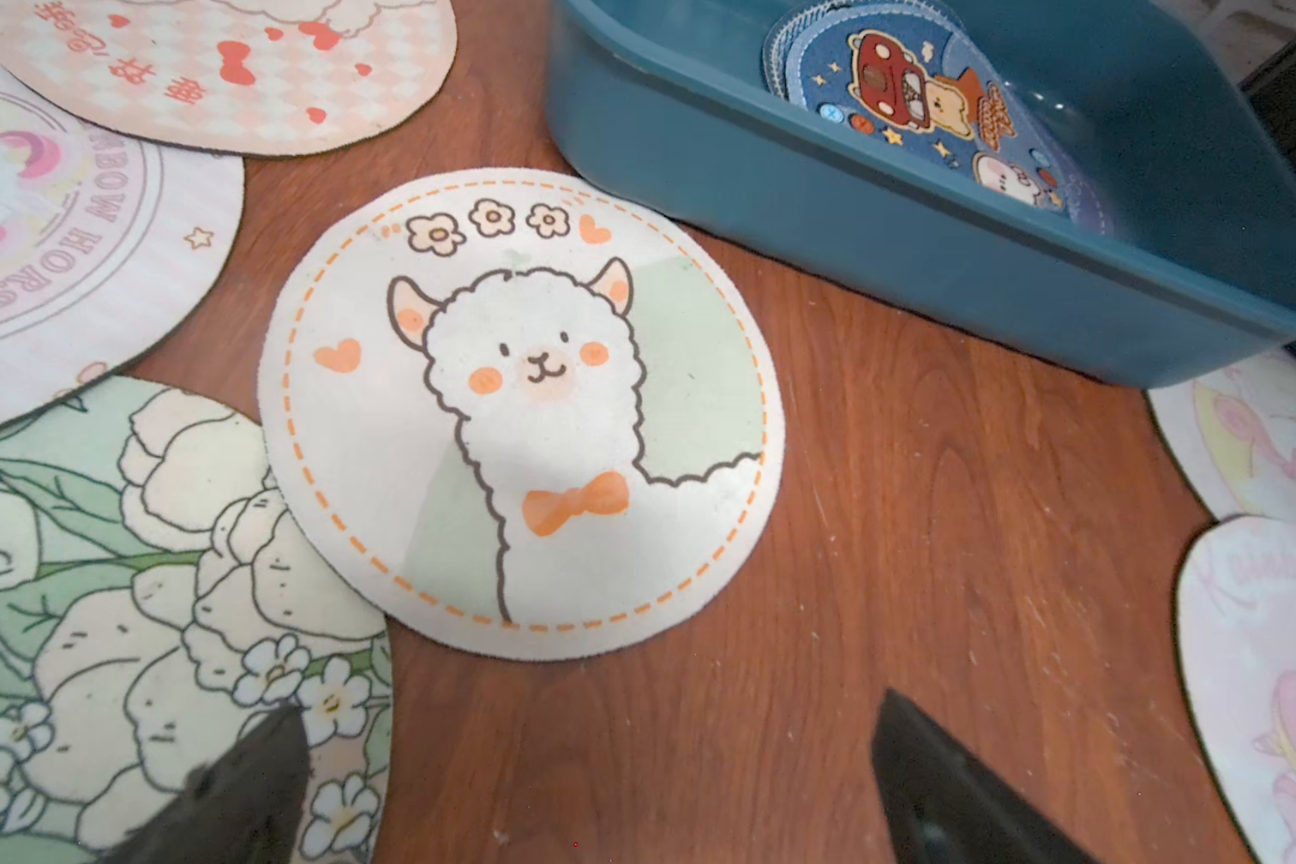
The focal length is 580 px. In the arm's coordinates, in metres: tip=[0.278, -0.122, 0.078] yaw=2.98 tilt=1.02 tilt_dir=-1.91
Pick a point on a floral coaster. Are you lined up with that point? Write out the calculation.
Floral coaster: pixel (63, 597)
Going straight down, the gripper lands at: (529, 729)
Error right in the image ≈ -0.114 m
Error up in the image ≈ 0.026 m
Image right, in the arm's axes = (cos(yaw), sin(yaw)) = (cos(2.98), sin(2.98)) = (-0.987, 0.161)
Image up, in the arm's axes = (-sin(yaw), cos(yaw)) = (-0.161, -0.987)
Move = error right × image right + error up × image up = -0.114 × (-0.987, 0.161) + 0.026 × (-0.161, -0.987) = (0.108, -0.044) m
Target = tip + move = (0.278, -0.122) + (0.108, -0.044) = (0.386, -0.166) m
Length of the move = √(0.108² + (-0.044)²) = 0.117 m
Lined up (within 0.02 m)? 0.117 ≥ 0.02, so no
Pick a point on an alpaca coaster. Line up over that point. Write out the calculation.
Alpaca coaster: pixel (525, 422)
Going straight down, the gripper lands at: (529, 729)
Error right in the image ≈ -0.006 m
Error up in the image ≈ 0.082 m
Image right, in the arm's axes = (cos(yaw), sin(yaw)) = (cos(2.98), sin(2.98)) = (-0.987, 0.161)
Image up, in the arm's axes = (-sin(yaw), cos(yaw)) = (-0.161, -0.987)
Move = error right × image right + error up × image up = -0.006 × (-0.987, 0.161) + 0.082 × (-0.161, -0.987) = (-0.007, -0.082) m
Target = tip + move = (0.278, -0.122) + (-0.007, -0.082) = (0.271, -0.204) m
Length of the move = √((-0.007)² + (-0.082)²) = 0.082 m
Lined up before the move (within 0.02 m)? 0.082 ≥ 0.02, so no
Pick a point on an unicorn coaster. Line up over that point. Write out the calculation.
Unicorn coaster: pixel (5, 243)
Going straight down, the gripper lands at: (529, 729)
Error right in the image ≈ -0.163 m
Error up in the image ≈ 0.118 m
Image right, in the arm's axes = (cos(yaw), sin(yaw)) = (cos(2.98), sin(2.98)) = (-0.987, 0.161)
Image up, in the arm's axes = (-sin(yaw), cos(yaw)) = (-0.161, -0.987)
Move = error right × image right + error up × image up = -0.163 × (-0.987, 0.161) + 0.118 × (-0.161, -0.987) = (0.142, -0.143) m
Target = tip + move = (0.278, -0.122) + (0.142, -0.143) = (0.420, -0.265) m
Length of the move = √(0.142² + (-0.143)²) = 0.202 m
Lined up before the move (within 0.02 m)? 0.202 ≥ 0.02, so no
